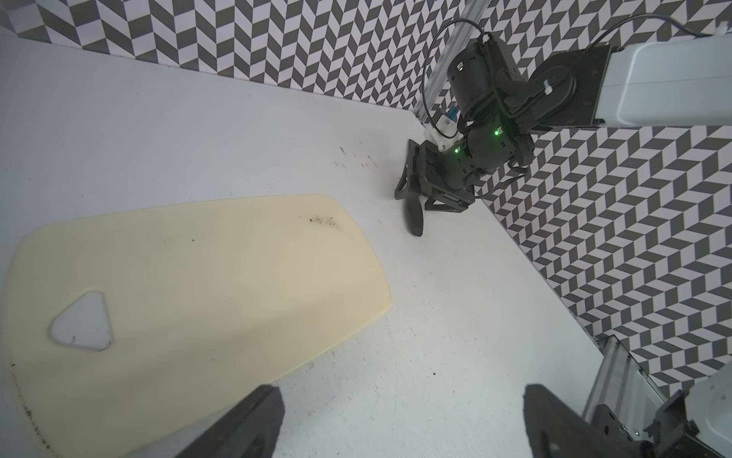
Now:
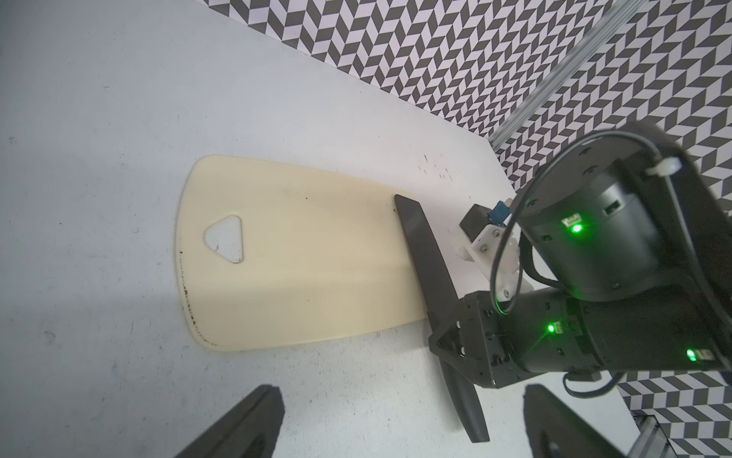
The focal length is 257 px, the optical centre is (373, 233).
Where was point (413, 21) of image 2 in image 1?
[287, 2]
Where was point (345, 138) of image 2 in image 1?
[240, 152]
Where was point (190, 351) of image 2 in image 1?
out of view
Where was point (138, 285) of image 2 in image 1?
out of view
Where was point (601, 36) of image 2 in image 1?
out of view
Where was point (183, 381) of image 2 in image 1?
out of view
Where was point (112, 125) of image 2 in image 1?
out of view
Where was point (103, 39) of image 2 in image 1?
out of view
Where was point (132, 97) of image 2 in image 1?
out of view
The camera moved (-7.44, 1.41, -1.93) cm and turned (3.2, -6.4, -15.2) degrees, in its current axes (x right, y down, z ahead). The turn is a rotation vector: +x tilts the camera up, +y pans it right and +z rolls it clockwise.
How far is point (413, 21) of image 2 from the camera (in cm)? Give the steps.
Match in image 1: (287, 2)
Lens distortion: small, but non-square pixels can throw off triangulation
Estimated depth ≈ 50.3 cm
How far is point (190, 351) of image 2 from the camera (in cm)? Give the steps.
Match in image 1: out of view, so can't triangulate
Estimated depth ≈ 18.7 cm
